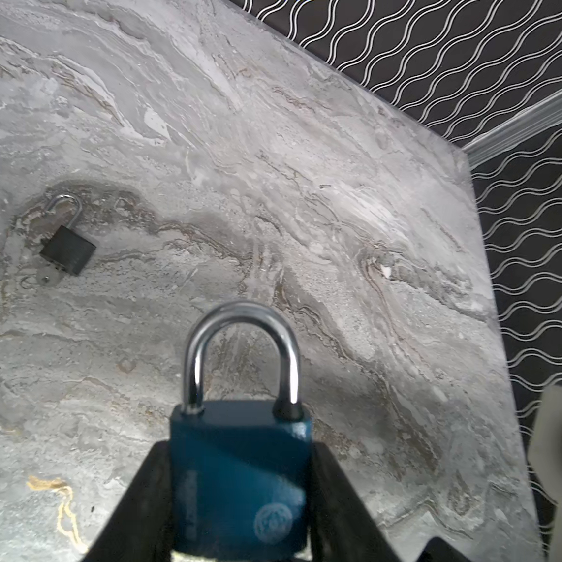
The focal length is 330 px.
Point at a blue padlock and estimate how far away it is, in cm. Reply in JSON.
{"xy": [239, 444], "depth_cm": 8.2}
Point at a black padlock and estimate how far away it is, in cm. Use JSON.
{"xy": [69, 249], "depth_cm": 27.0}
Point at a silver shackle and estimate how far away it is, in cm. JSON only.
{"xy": [239, 312], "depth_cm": 8.7}
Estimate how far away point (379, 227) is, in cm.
49.6
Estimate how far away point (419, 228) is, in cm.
54.7
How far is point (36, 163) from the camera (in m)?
0.284
